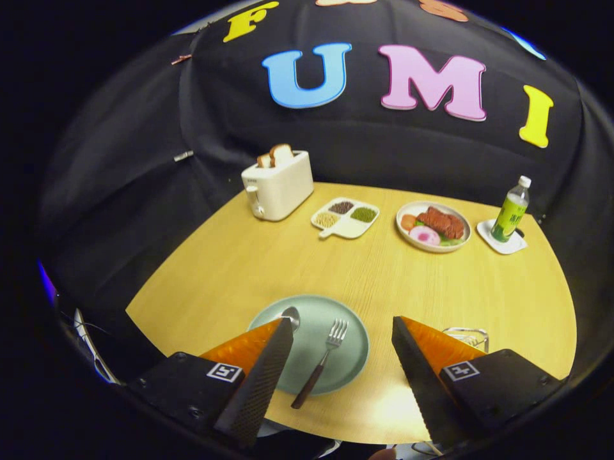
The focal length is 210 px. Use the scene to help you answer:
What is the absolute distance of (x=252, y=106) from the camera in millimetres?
670

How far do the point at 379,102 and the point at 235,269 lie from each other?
66.6cm

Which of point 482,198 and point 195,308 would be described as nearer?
point 195,308

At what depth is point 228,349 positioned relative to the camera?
3.64 inches

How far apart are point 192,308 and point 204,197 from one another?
2.690ft

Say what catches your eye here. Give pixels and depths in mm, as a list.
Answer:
- green plate [350,358]: 251 mm
- toaster [277,185]: 557 mm
- tabletop [290,268]: 447 mm
- divided tray [346,217]: 557 mm
- bottle [512,211]: 295 mm

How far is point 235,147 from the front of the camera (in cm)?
86.3

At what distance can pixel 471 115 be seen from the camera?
0.382m

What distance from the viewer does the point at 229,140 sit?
2.770ft

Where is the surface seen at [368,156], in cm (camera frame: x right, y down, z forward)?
(20.1, -29.1, 65.7)

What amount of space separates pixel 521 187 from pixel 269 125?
0.840 meters

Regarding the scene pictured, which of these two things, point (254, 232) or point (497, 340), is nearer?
point (497, 340)

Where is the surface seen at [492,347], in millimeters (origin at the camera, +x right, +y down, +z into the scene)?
(293, 227, 186)

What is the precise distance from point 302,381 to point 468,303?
328 mm

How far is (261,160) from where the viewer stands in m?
0.582

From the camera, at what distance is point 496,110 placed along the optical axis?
0.313m

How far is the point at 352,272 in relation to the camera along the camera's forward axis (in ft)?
1.332

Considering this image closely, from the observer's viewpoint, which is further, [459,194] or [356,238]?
[459,194]
